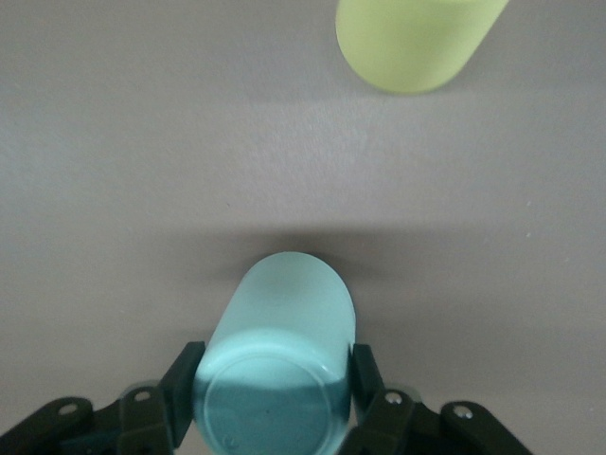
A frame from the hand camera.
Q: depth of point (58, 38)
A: 207 mm.
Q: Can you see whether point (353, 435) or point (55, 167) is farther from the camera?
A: Point (55, 167).
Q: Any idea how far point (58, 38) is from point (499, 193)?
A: 262 mm.
